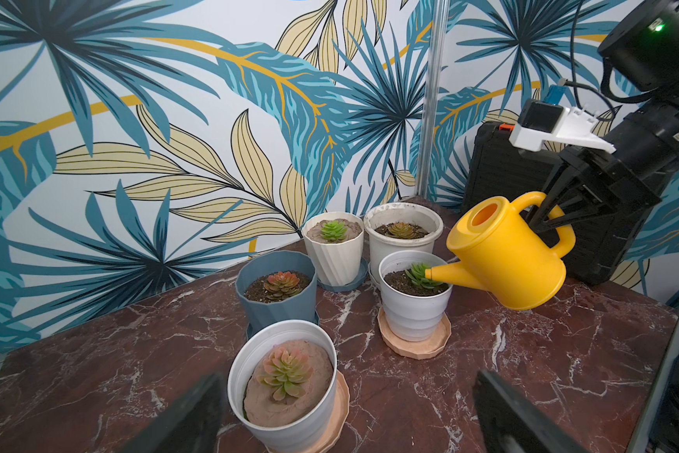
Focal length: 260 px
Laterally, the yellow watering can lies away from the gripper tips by 201 millimetres to the right.
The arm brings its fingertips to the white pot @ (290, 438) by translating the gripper 63 millimetres to the left, 226 millimetres down and 98 millimetres forward.
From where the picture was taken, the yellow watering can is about 329 millimetres away.
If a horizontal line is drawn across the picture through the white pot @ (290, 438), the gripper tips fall above it.
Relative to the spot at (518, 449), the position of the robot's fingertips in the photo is higher.
